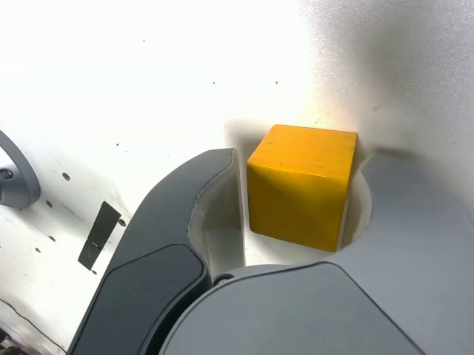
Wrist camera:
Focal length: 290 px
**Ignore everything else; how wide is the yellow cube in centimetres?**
3.9 centimetres

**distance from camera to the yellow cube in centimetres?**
11.2 centimetres

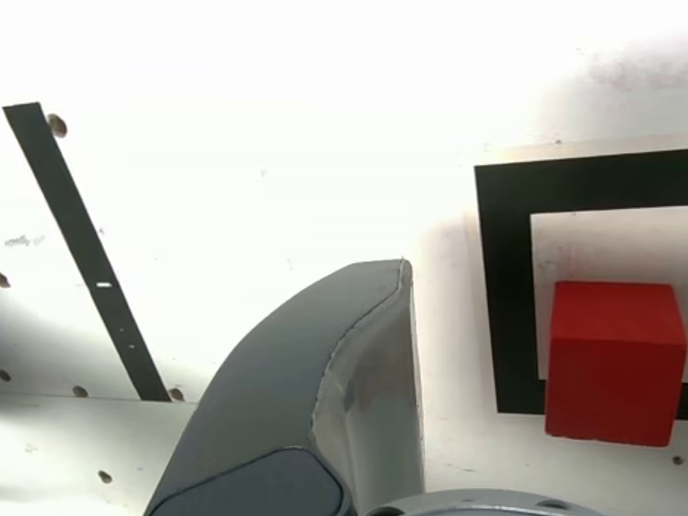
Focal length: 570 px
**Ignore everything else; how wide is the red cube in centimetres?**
3.7 centimetres

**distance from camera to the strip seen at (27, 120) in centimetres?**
23.2 centimetres

